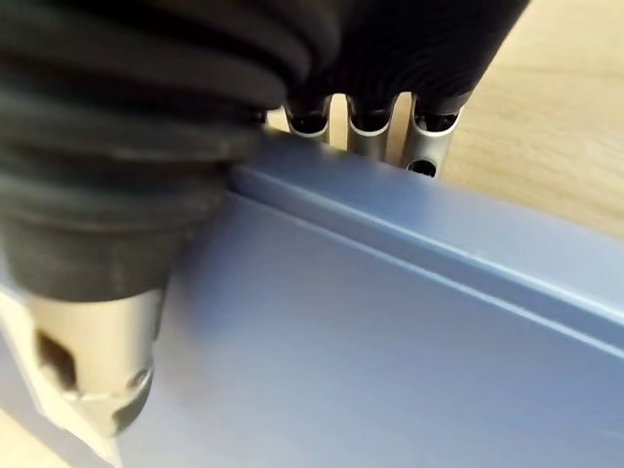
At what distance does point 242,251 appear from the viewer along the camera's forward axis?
0.261 feet

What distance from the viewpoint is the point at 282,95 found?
0.220 ft

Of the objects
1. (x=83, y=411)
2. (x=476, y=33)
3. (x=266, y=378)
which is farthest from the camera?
(x=266, y=378)

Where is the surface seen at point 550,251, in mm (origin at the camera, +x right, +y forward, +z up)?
(57, 69, -1)

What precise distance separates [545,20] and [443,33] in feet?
0.333

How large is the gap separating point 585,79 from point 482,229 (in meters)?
0.104

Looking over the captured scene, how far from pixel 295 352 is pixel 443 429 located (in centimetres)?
5.9

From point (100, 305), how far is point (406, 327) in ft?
0.237

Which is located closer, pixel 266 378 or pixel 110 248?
pixel 110 248

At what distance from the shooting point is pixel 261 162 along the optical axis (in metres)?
0.073

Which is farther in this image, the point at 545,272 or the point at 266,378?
the point at 266,378

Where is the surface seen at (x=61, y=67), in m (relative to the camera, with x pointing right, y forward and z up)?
(-0.034, 0.044, 0.026)

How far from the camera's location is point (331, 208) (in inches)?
2.73

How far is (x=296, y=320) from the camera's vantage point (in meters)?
0.088

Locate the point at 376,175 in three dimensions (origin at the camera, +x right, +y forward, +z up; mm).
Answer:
(21, 78, 18)

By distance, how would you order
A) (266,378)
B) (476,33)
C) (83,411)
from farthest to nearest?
(266,378) > (83,411) > (476,33)

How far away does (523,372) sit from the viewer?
71 millimetres

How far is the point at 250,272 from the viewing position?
0.082m

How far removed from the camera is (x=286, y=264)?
7.8 centimetres

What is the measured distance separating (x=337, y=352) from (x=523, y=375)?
4.7 centimetres

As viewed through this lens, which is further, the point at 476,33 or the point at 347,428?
the point at 347,428

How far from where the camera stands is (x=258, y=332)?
0.313 ft
